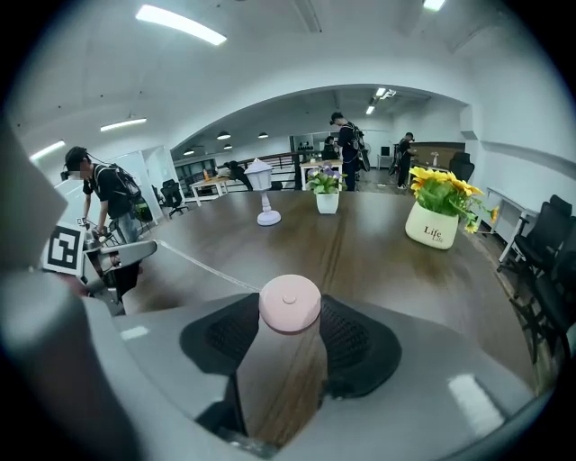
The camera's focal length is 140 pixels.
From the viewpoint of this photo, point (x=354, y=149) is 208.8 centimetres away.
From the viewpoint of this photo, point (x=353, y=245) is 27.8 centimetres away.
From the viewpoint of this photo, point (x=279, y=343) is 13.3 centimetres away.
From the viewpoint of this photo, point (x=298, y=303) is 8.9 centimetres away.
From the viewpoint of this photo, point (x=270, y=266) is 25.8 centimetres away.
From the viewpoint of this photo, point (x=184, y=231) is 45.7 centimetres away.
